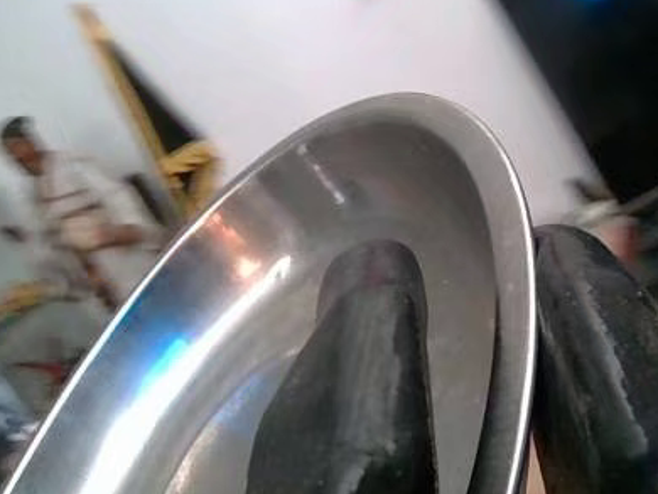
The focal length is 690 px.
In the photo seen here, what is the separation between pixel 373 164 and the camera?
0.542 ft

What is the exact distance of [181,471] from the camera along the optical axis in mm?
207

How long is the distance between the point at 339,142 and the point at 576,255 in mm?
98

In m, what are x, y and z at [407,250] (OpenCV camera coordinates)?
(0.012, 0.001, 0.099)

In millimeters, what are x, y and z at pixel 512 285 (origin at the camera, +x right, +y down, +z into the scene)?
(22, 5, 81)

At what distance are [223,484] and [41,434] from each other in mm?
72

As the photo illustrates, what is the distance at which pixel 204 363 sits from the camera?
0.723ft

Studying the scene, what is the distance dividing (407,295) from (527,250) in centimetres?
1.7

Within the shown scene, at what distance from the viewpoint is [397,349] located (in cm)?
7.1

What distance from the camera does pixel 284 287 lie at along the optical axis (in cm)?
20.9

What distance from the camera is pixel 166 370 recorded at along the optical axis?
0.738 feet

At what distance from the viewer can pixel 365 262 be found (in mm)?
90

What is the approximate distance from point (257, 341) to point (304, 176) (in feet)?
0.18

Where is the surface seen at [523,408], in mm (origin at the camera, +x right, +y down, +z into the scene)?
(20, 17, 68)

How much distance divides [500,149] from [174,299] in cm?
14.3

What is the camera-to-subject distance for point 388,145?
155mm

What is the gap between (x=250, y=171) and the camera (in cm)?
20.3
